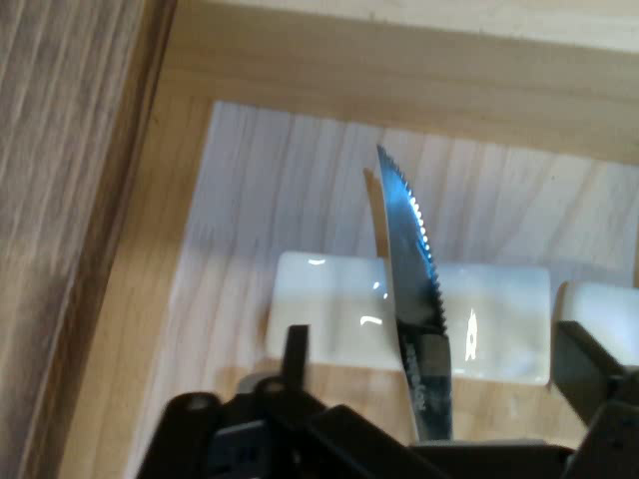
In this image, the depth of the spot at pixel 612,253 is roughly 9 inches.
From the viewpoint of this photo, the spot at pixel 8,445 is 6 inches away.
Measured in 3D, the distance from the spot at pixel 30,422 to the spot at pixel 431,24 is 6 inches.
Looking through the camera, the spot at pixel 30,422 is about 6 inches away.
